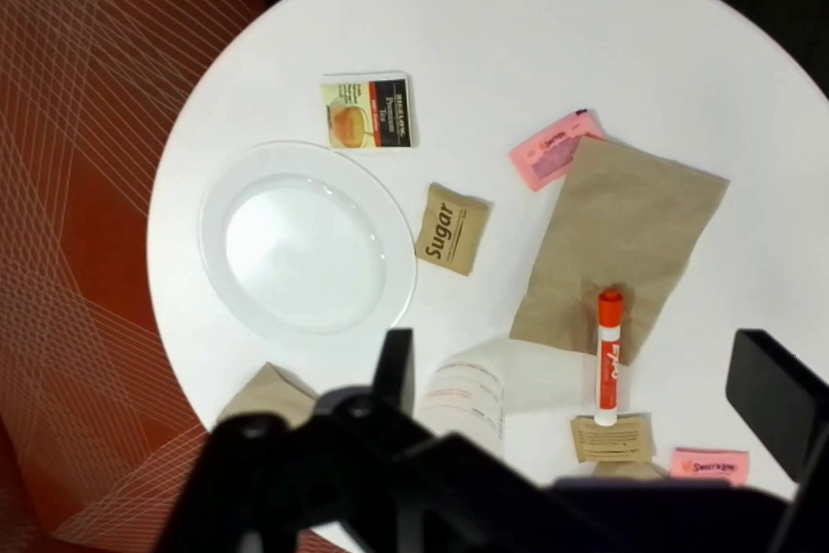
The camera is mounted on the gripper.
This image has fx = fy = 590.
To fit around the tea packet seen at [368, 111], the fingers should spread 2.5 in.
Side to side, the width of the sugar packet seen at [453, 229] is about 1.8 in.
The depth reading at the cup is 17.5 in.
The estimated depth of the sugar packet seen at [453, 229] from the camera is 17.5 in.
